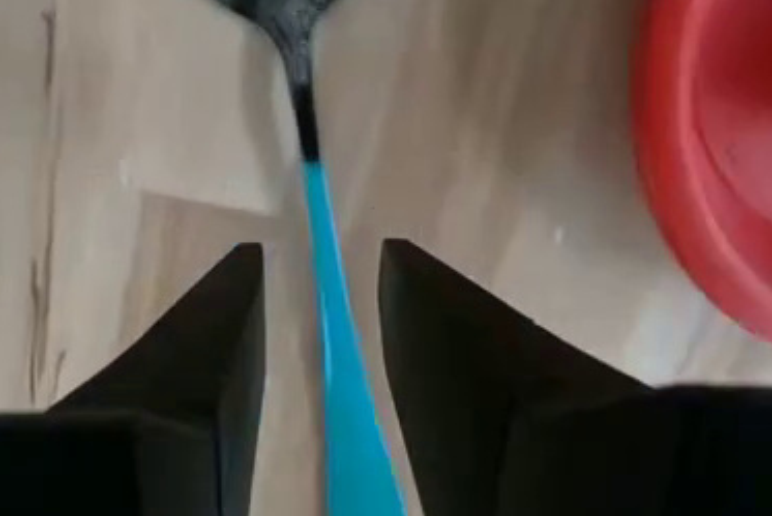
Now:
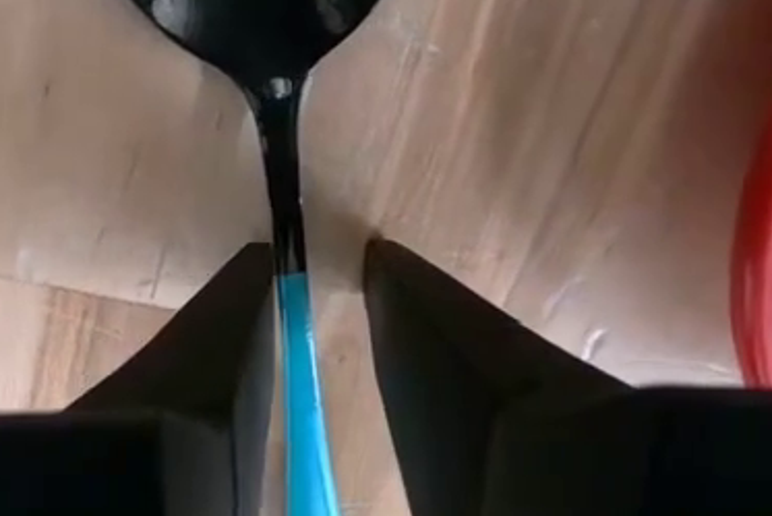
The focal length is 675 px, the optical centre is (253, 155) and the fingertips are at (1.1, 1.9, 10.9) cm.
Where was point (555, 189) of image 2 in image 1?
[513, 101]
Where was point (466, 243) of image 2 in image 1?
[450, 145]
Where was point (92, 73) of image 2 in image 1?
[172, 36]
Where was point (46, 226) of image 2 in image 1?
[143, 147]
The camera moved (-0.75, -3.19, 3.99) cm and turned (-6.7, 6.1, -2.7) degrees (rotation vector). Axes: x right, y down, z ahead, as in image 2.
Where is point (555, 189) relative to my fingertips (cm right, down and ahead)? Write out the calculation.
Match in image 1: (513, 101)
Lens distortion: small
Corrected for the turn = (513, 101) rotated by (6.7, -6.1, 2.7) degrees = (441, 34)
Disparity in y = 34 - 189 = -155 px
Pixels from centre = 34 - 155 = -121 px
Depth = (focal length × move down - pixels from centre × move ahead) / disparity = (675 × (-3.19) - (-121) × 3.99) / (-155) = (-2153.25 - (-482.79)) / (-155) = -1670.46 / (-155) = 10.8 cm
Right of the camera = (x - centre x) × depth / focal length = (555 - 253) × 10.8 / 675 = 4.8 cm
Down from the camera = (y - centre y) × depth / focal length = (189 - 155) × 10.8 / 675 = 0.5 cm
Offset = (right, down, depth) - fingertips = (4.8, 0.5, 10.8) - (1.1, 1.9, 10.9) = (3.7, -1.4, -0.1) cm
Between the fingers? maybe
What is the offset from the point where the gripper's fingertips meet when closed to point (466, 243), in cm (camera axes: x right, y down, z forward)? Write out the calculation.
Match in image 1: (450, 145)
Lens distortion: small
Corrected for the turn = (450, 145) rotated by (6.7, -6.1, 2.7) degrees = (377, 74)
Disparity in y = 74 - 243 = -169 px
Pixels from centre = 74 - 155 = -81 px
Depth = (focal length × move down - pixels from centre × move ahead) / disparity = (675 × (-3.19) - (-81) × 3.99) / (-169) = (-2153.25 - (-323.19)) / (-169) = -1830.06 / (-169) = 10.8 cm
Right of the camera = (x - centre x) × depth / focal length = (466 - 253) × 10.8 / 675 = 3.4 cm
Down from the camera = (y - centre y) × depth / focal length = (243 - 155) × 10.8 / 675 = 1.4 cm
Offset = (right, down, depth) - fingertips = (3.4, 1.4, 10.8) - (1.1, 1.9, 10.9) = (2.3, -0.5, -0.1) cm
Between the fingers? maybe
